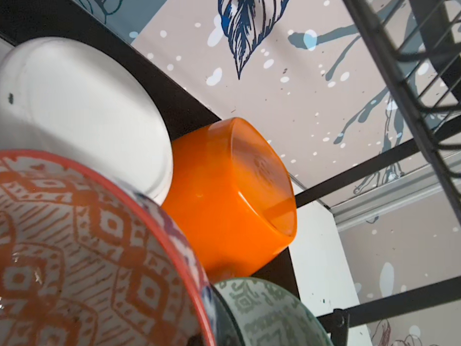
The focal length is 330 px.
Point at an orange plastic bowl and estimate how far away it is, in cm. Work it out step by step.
Position in the image: (229, 203)
Edges: (188, 133), (271, 259)
Size in pixels = sqrt((271 - 188)^2 + (259 - 133)^2) = 151 px
True size: about 9.9 cm
Distance from the camera = focal length * true size / size in pixels = 330 * 9.9 / 151 = 21.6 cm
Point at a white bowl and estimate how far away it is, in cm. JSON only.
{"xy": [62, 102], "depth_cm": 15.4}
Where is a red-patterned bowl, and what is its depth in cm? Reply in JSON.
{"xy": [52, 301], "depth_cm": 14.1}
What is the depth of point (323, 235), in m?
0.593
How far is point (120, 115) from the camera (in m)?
0.183
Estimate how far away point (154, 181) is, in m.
0.182
